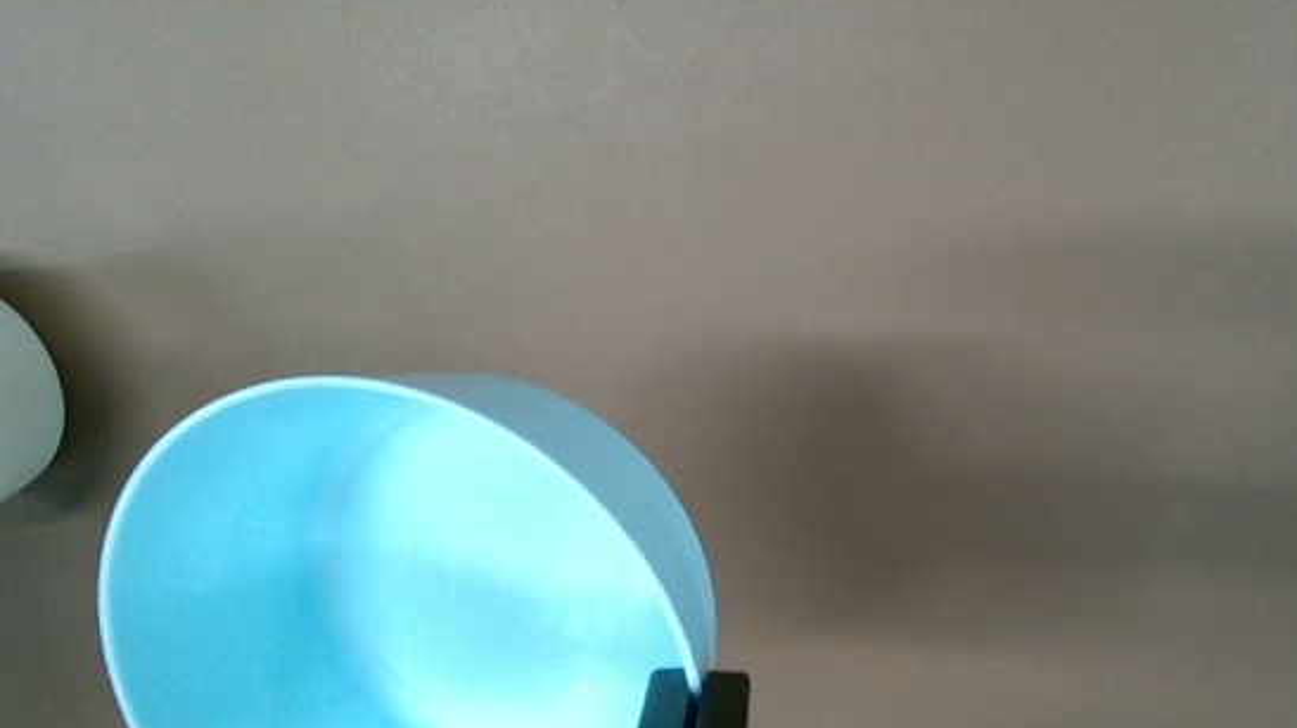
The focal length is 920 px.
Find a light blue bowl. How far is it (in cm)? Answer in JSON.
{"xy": [387, 591], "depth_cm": 20.3}
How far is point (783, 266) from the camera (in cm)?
32.8
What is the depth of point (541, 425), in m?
0.155
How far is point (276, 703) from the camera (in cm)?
18.8
